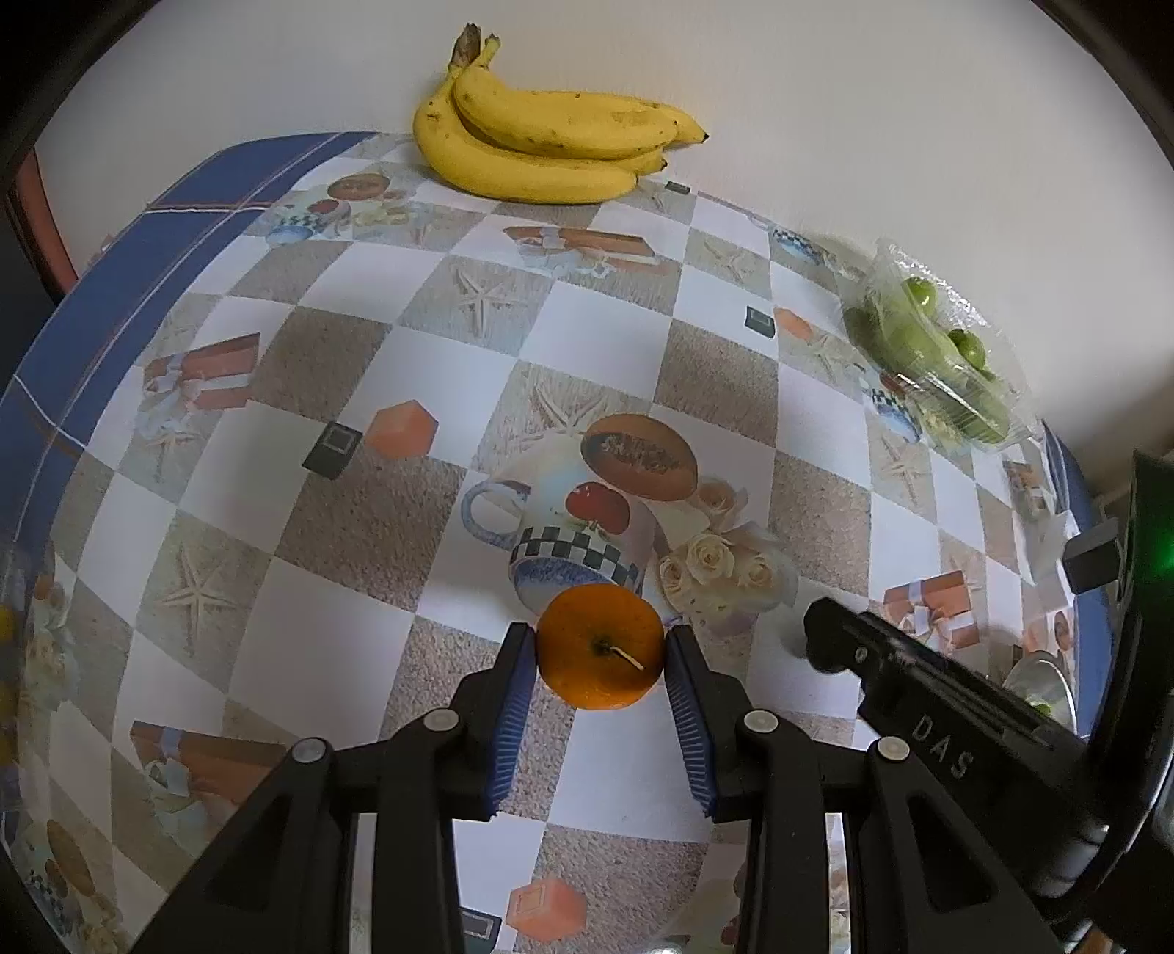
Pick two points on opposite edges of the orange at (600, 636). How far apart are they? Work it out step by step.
Real size ≈ 3.5 cm
Edges: (600, 583), (600, 709)
Apparent size = 709 - 583 = 126 px
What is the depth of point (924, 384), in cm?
25.2
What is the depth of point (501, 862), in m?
0.124
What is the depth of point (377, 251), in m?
0.208
